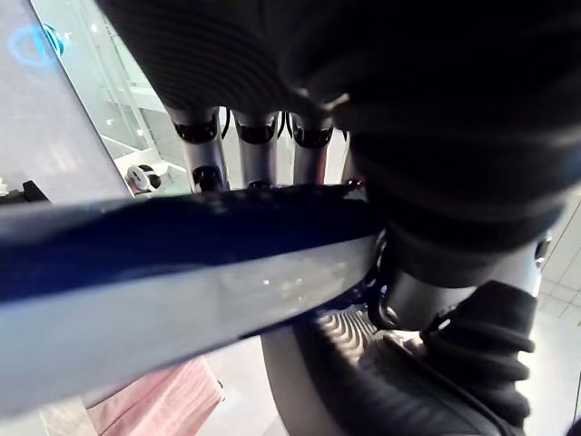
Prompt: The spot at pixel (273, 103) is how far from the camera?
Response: The camera is separated from the spot at pixel (273, 103) by 3 inches.

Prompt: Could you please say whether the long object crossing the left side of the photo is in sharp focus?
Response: No, it is quite blurry, especially towards the left edge.

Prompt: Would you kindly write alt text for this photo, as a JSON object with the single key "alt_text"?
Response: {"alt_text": "Close-up from a robot's wrist camera of a black and silver mechanical hand with a blurry dark blue and white object, in a bright room with pale surfaces."}

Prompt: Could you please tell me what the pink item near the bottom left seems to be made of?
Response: It seems to be made of soft fabric, like a towel or cloth.

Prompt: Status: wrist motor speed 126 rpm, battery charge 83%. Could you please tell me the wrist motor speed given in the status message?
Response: The wrist motor speed is 126 rpm.

